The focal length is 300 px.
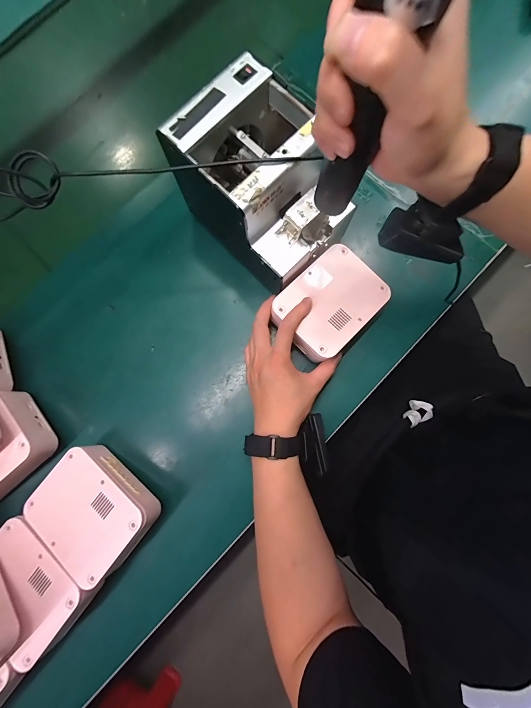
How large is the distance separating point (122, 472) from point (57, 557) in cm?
10.0

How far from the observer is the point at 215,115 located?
292 mm

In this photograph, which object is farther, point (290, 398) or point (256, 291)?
point (256, 291)

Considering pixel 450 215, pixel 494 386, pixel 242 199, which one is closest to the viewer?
pixel 450 215

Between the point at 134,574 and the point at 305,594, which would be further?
the point at 134,574

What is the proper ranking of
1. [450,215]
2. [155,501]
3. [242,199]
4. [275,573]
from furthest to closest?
[155,501] > [275,573] > [242,199] > [450,215]

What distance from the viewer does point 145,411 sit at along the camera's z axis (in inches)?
16.86

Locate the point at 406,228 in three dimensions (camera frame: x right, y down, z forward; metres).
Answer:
(0.117, -0.105, 0.250)

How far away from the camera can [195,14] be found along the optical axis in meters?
0.495

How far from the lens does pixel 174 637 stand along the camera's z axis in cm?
100.1

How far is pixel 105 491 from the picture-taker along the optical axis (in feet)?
1.105

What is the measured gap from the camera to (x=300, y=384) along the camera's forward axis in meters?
0.346

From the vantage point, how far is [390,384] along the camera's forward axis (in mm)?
479

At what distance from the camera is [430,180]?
0.694 feet

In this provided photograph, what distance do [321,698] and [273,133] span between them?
1.766 feet

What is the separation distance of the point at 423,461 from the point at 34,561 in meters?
0.500

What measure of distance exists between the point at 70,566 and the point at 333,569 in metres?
0.286

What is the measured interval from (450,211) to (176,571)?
0.499m

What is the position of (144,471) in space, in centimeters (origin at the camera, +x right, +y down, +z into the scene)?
(-16.2, 15.7, 40.2)

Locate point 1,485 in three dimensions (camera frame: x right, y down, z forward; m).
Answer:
(-0.310, 0.154, 0.352)

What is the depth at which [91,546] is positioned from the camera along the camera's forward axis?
0.325 m

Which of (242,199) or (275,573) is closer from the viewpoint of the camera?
(242,199)

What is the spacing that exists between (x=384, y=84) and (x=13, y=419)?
0.459 metres
